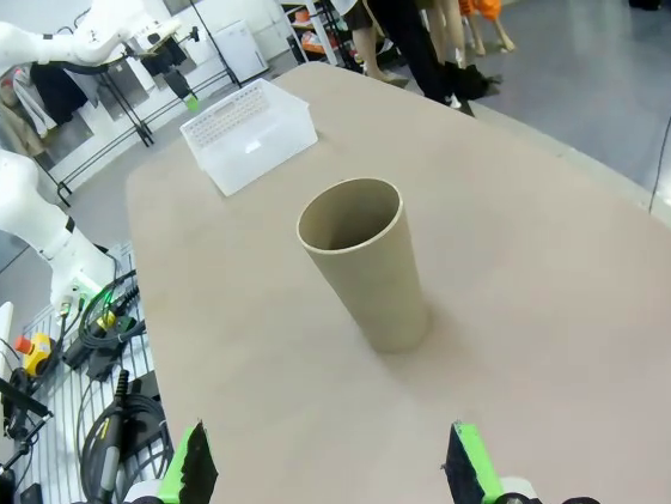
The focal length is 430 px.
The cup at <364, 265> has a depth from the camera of 314 millimetres.
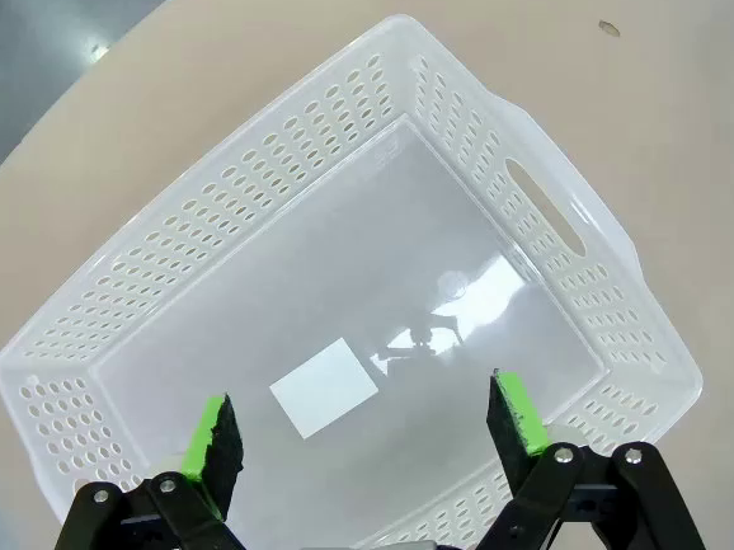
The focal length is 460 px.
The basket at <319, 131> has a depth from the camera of 240 millimetres.
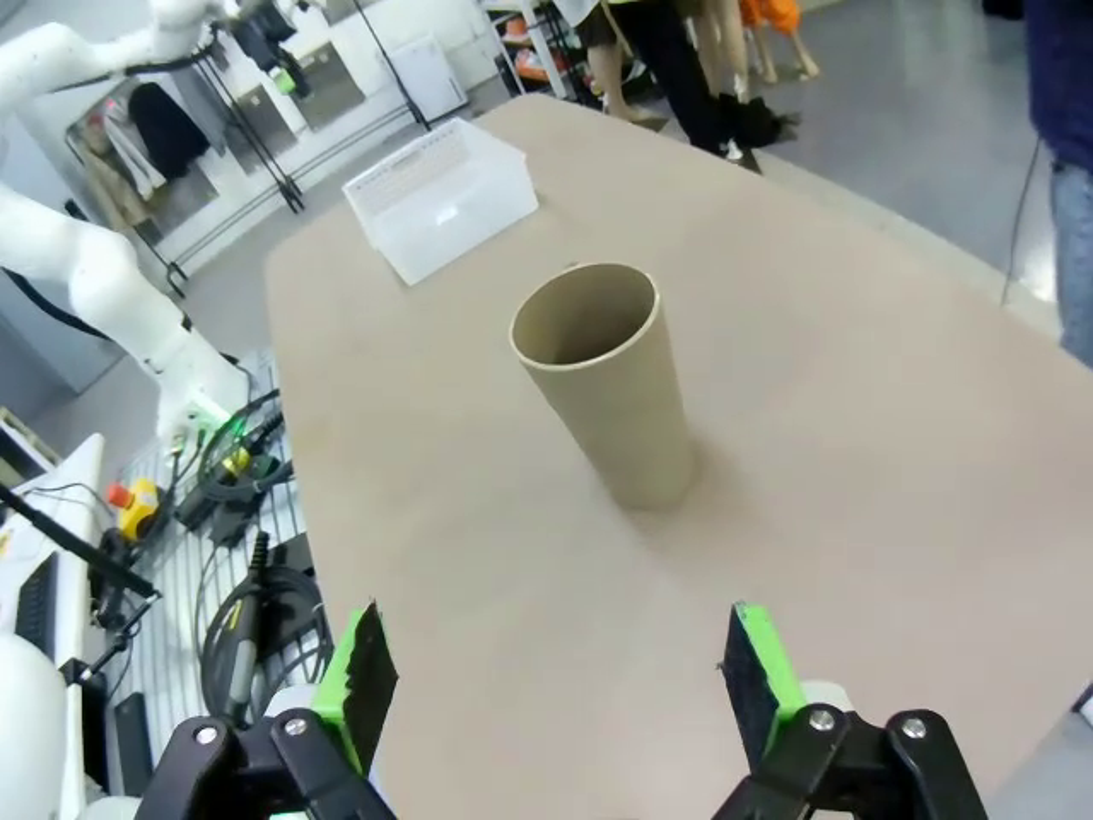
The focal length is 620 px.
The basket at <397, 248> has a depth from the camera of 678 millimetres.
